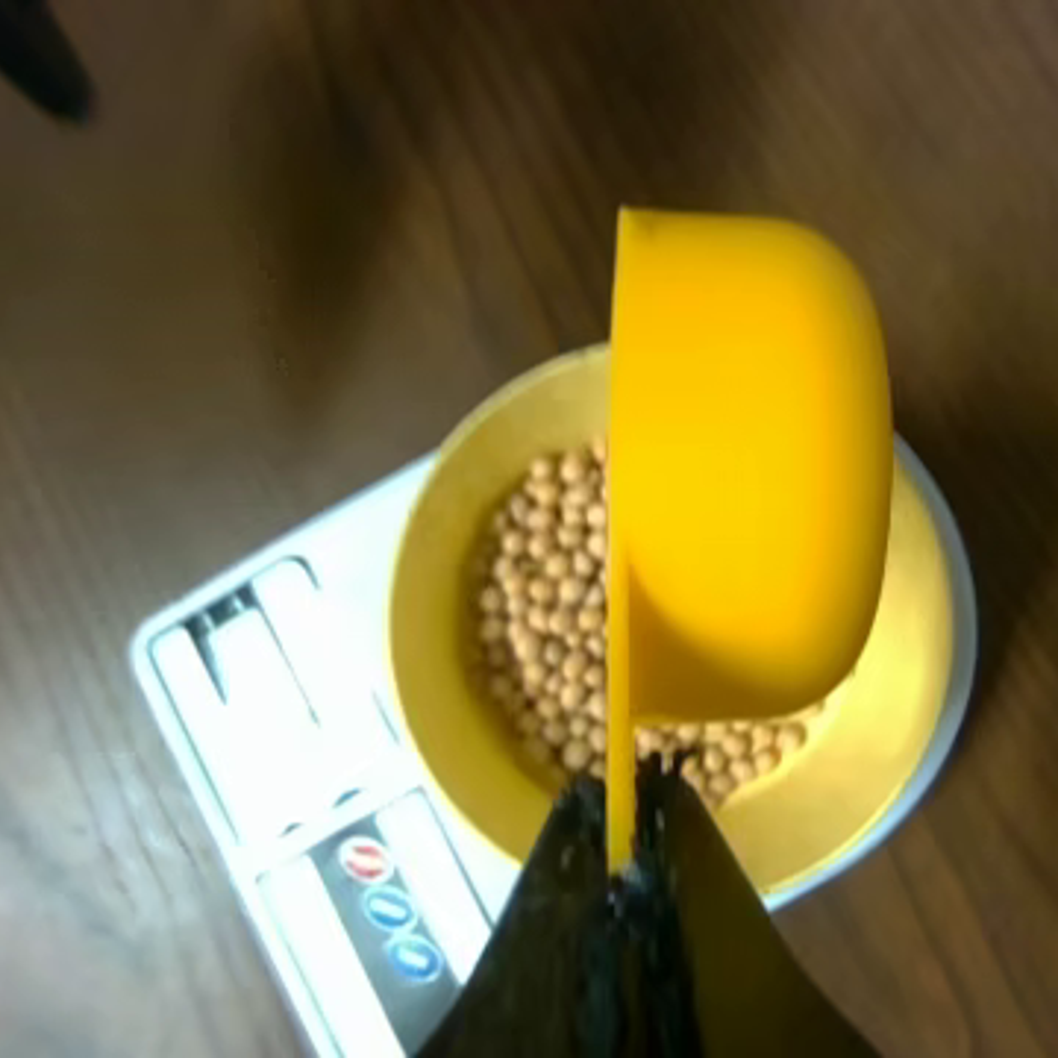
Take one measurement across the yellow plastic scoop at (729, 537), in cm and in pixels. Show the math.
Physical size ≈ 2.8 cm
Edges: (612, 537), (886, 537)
Size in pixels = 886 - 612 = 274 px
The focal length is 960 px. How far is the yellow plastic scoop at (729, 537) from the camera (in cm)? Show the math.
Distance = focal length · physical size / size in pixels = 960 · 2.8 / 274 = 9.8 cm
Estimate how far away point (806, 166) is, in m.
0.296
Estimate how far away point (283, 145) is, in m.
0.303
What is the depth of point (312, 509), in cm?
28.5
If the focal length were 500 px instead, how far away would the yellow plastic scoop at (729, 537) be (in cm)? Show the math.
Distance = focal length · physical size / size in pixels = 500 · 2.8 / 274 = 5.1 cm
